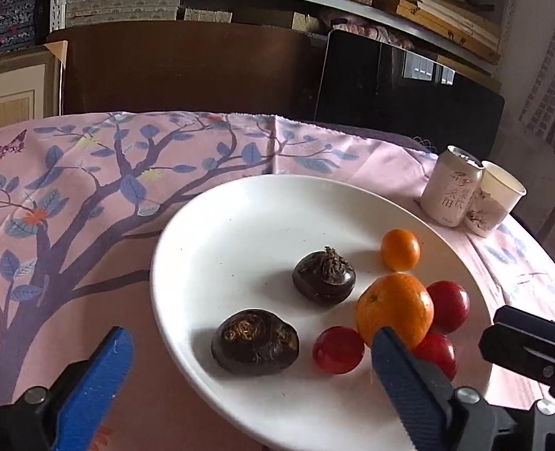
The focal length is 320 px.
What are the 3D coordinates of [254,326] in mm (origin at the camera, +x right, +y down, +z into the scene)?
(-12, 55, 166)

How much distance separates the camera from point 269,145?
1.366 feet

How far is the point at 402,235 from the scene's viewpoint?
0.255 meters

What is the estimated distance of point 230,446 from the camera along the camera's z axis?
134 millimetres

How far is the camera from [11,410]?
1.89 inches

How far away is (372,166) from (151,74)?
811 millimetres

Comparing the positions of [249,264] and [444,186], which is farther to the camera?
[444,186]

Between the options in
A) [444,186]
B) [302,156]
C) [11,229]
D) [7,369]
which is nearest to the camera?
[7,369]

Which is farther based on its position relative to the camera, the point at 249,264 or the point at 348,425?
the point at 249,264

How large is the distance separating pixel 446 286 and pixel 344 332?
0.096 m

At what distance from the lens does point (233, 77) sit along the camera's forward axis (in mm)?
972

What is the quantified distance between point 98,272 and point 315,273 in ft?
0.511

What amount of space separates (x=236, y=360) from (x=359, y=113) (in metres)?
1.086

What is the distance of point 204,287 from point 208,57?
944mm

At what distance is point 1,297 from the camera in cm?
15.9

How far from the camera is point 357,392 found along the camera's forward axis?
0.167 metres

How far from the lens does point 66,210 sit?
0.246 meters

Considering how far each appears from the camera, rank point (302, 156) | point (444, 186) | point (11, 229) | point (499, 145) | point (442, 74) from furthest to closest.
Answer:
point (499, 145), point (442, 74), point (302, 156), point (444, 186), point (11, 229)

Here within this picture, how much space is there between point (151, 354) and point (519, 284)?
395 millimetres

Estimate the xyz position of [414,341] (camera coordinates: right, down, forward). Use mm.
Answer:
(76, 61, 152)

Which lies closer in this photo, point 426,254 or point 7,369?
point 7,369

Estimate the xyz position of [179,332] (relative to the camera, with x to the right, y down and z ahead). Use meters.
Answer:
(-0.050, 0.055, 0.153)

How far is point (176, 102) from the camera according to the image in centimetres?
96.5
